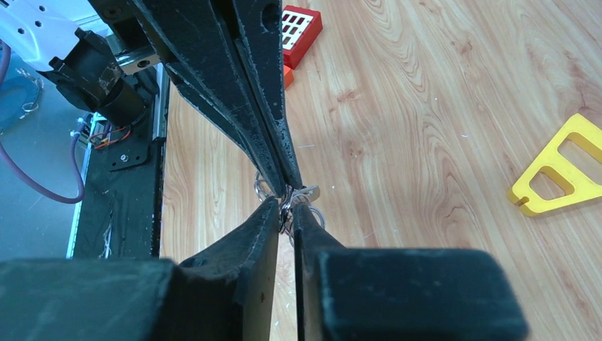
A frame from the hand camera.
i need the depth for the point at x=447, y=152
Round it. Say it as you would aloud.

thirty-seven centimetres

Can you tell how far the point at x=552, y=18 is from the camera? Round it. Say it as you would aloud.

forty-three centimetres

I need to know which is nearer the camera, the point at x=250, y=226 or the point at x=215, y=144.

the point at x=250, y=226

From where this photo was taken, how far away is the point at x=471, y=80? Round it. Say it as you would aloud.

forty-one centimetres

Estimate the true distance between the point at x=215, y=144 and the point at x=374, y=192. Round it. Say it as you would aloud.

twenty-four centimetres

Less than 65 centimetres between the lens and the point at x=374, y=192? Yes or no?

yes

